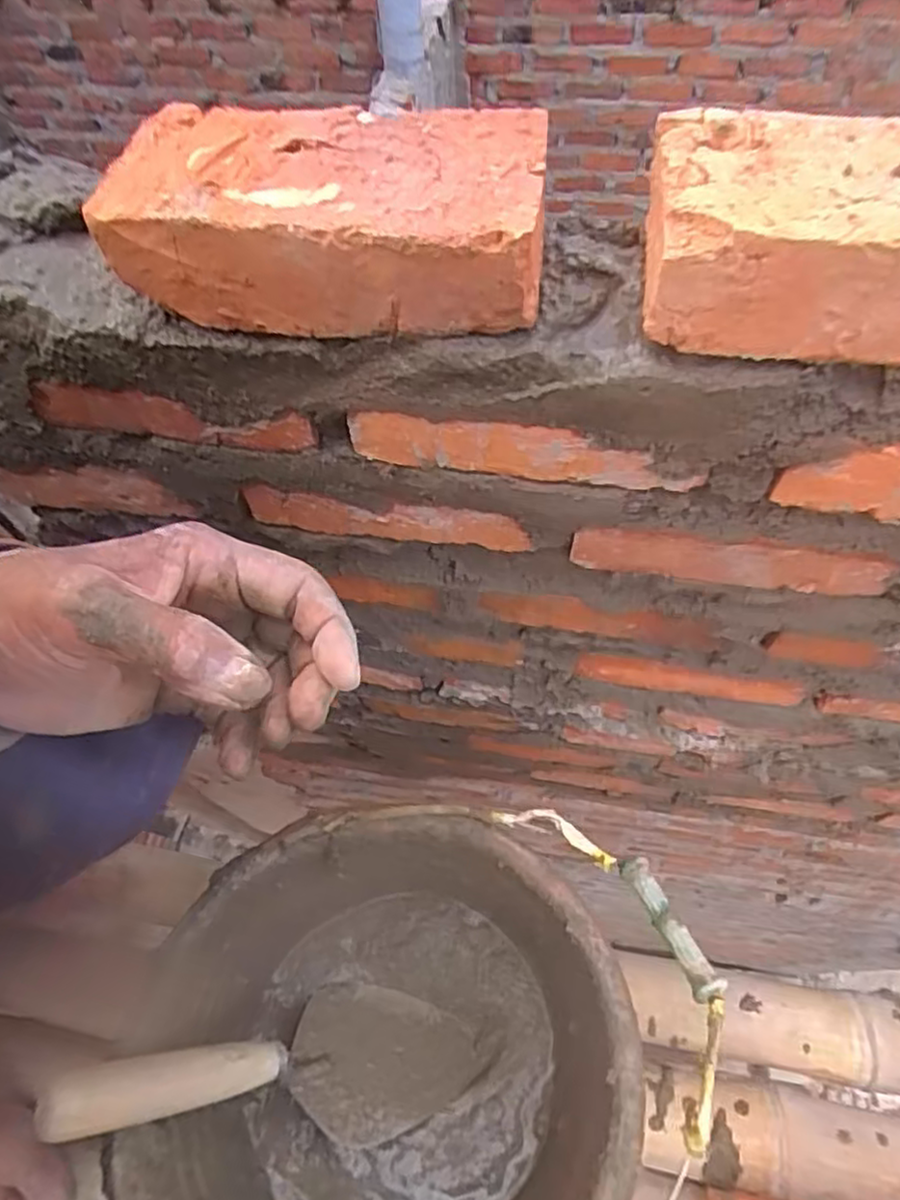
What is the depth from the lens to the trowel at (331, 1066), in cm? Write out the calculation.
Opposite edges: (55, 1077), (478, 1077)
True size parallel to the image plane ~ 24.9 cm
Size in pixels = 478 - 55 = 423 px
Focal length ~ 690 px
Depth = focal length * true size / size in pixels = 690 * 24.9 / 423 = 40.6 cm
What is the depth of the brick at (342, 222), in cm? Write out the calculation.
Opposite edges: (84, 219), (543, 222)
True size parallel to the image plane ~ 17.2 cm
Size in pixels = sqrt((543 - 84)**2 + (222 - 219)**2) = 459 px
Depth = focal length * true size / size in pixels = 690 * 17.2 / 459 = 25.9 cm
